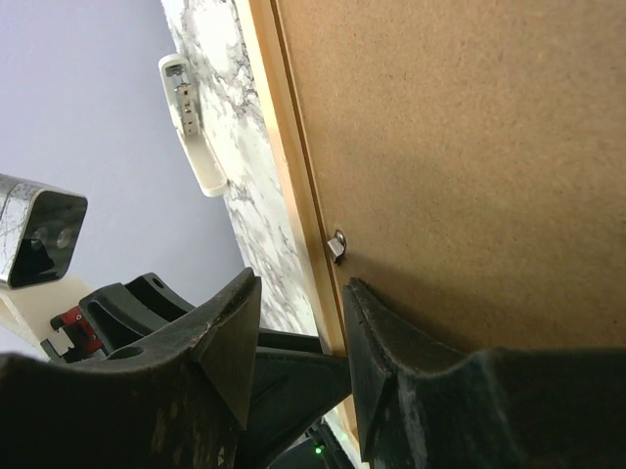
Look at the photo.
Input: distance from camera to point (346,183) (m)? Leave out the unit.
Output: 0.119
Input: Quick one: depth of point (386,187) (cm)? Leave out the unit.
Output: 10.0
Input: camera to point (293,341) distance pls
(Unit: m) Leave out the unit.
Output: 0.199
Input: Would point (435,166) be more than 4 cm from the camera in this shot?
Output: yes
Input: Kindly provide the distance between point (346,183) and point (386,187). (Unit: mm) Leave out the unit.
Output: 21
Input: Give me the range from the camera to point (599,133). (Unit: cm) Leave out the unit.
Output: 5.0
